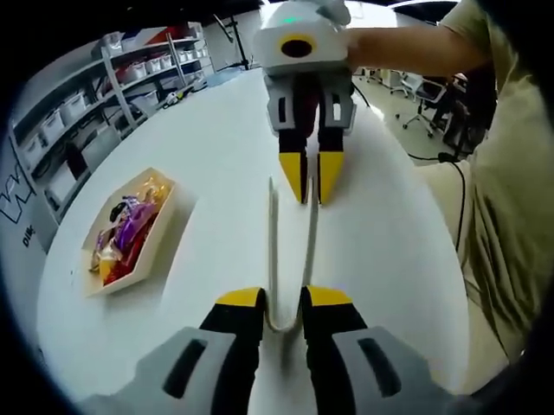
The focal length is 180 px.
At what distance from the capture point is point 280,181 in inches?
7.81

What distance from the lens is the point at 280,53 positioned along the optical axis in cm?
10.3

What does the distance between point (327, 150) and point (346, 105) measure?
1.78 inches

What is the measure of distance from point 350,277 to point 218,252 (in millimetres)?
112

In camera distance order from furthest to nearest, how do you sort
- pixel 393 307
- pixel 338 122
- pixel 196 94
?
pixel 196 94 > pixel 338 122 > pixel 393 307

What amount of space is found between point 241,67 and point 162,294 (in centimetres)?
208.9

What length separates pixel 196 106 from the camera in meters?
0.603

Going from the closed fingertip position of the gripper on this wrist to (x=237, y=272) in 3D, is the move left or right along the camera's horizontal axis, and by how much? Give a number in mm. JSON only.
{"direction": "left", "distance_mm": 32}

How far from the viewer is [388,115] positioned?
1896mm

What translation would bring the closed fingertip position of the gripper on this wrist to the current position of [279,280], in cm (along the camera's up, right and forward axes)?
(-0.6, 0.1, 0.8)

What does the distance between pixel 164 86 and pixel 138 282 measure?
3.713 m

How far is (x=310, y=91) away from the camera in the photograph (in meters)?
0.155

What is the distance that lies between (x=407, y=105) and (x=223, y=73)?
9.302 feet

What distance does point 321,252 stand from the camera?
0.138 m

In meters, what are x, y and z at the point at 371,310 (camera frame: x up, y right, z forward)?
(-0.072, 0.063, 0.100)

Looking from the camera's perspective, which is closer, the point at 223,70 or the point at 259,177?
the point at 259,177

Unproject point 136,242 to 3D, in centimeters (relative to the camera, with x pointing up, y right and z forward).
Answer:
(-3.8, -15.5, 14.8)

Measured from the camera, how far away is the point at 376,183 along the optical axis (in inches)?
6.83

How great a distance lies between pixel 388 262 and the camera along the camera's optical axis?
120mm

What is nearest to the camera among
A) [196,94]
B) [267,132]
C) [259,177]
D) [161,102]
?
[259,177]

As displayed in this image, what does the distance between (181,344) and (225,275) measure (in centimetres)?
9.4

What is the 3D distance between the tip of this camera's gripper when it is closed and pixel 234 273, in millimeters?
38

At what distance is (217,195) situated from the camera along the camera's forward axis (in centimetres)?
20.3

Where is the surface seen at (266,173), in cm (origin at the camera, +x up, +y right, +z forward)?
(4.0, -1.7, 21.4)

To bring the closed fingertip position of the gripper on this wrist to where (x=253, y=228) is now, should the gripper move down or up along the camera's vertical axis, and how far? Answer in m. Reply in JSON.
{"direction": "up", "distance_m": 0.031}

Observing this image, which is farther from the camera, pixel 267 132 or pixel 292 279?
pixel 267 132

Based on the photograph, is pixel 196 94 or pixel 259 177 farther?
pixel 196 94
